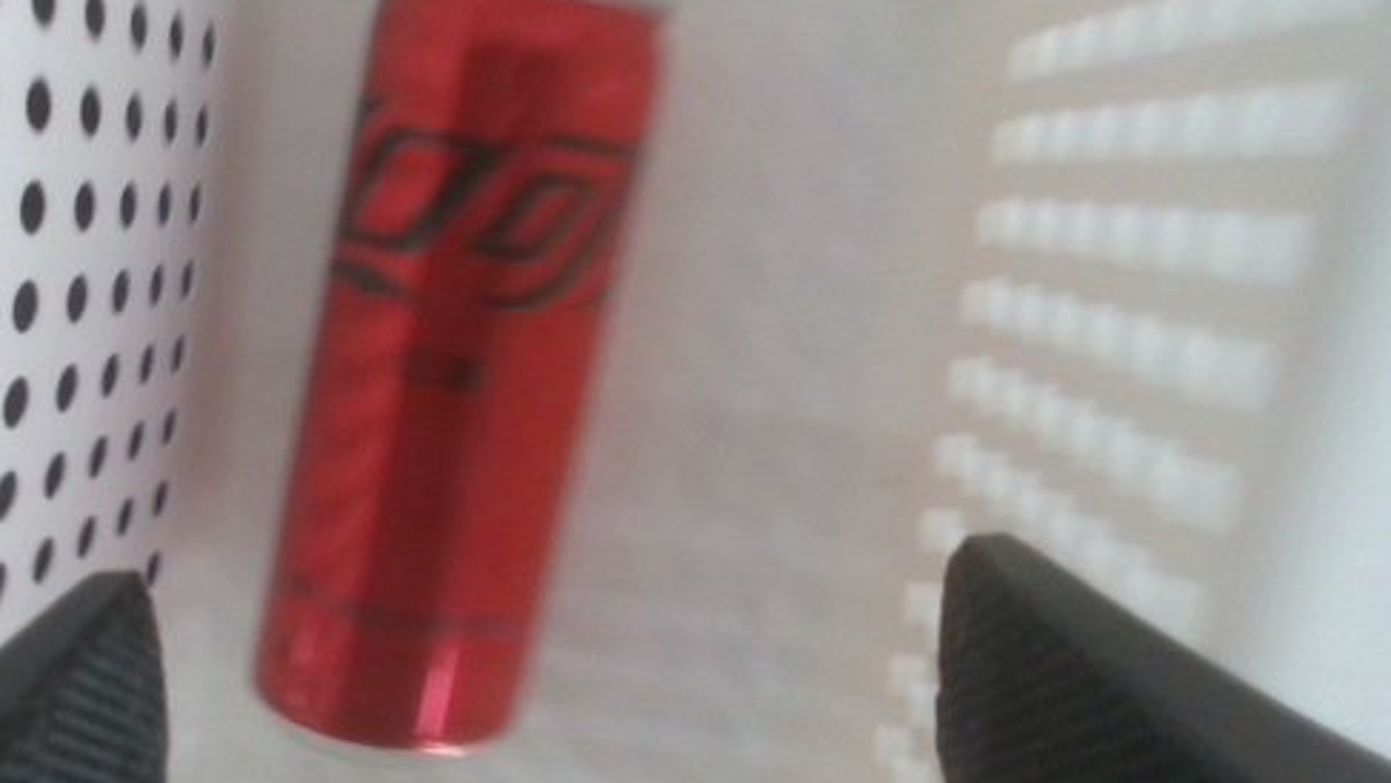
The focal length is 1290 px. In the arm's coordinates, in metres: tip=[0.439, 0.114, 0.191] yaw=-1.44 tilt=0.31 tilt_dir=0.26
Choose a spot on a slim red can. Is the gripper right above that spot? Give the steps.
Slim red can: at (464, 352)
Spot straight below the gripper: (576, 429)
Error right in the image ≈ -0.018 m
Error up in the image ≈ 0.022 m
Image right, in the arm's axes = (cos(yaw), sin(yaw)) = (cos(-1.44), sin(-1.44)) = (0.130, -0.991)
Image up, in the arm's axes = (-sin(yaw), cos(yaw)) = (0.991, 0.130)
Move = error right * image right + error up * image up = -0.018 * (0.130, -0.991) + 0.022 * (0.991, 0.130) = (0.019, 0.021) m
New position = tip + move = (0.439, 0.114) + (0.019, 0.021) = (0.458, 0.135) m
Length of the move = sqrt(0.019^2 + 0.021^2) = 0.028 m
Lined up (within 0.02 m)? 0.028 >= 0.02, so no
